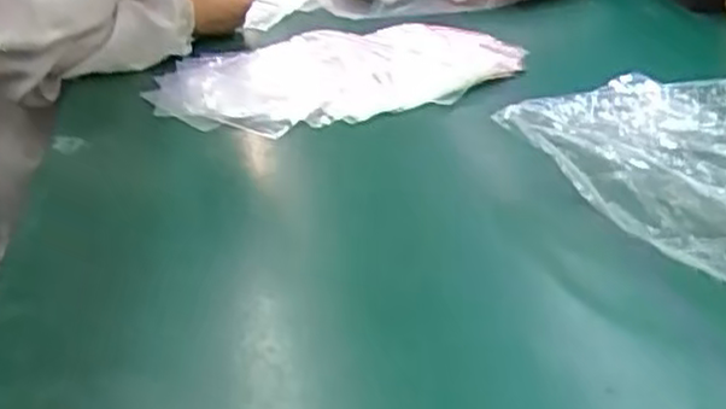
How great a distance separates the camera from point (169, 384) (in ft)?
1.712

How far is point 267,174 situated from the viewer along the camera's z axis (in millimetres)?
859

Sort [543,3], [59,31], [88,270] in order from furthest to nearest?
[543,3] > [59,31] > [88,270]

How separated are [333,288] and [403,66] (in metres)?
0.314

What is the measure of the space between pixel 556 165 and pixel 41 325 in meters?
0.413

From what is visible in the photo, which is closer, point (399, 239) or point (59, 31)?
point (399, 239)

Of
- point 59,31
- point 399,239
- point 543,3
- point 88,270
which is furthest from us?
point 543,3

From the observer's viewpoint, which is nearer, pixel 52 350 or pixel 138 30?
pixel 52 350

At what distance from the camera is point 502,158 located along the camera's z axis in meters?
0.767

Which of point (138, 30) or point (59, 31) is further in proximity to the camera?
point (138, 30)

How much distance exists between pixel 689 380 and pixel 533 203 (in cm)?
22.8

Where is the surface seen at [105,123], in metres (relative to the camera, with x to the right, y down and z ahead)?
(-0.270, -0.085, 0.912)

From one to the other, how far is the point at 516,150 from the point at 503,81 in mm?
211

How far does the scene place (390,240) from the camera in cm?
80.4

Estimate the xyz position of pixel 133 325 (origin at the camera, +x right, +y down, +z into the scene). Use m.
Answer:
(-0.153, 0.080, 0.578)

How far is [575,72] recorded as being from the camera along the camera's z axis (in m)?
1.120

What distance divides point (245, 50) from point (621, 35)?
1.707 ft

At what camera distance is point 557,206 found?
2.331 ft

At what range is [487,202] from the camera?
76.1cm

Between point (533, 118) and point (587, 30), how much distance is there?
521 mm

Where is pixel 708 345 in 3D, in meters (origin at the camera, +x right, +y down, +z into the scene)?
(0.219, 0.089, 0.549)

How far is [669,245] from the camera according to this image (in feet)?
2.144

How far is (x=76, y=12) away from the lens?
897mm
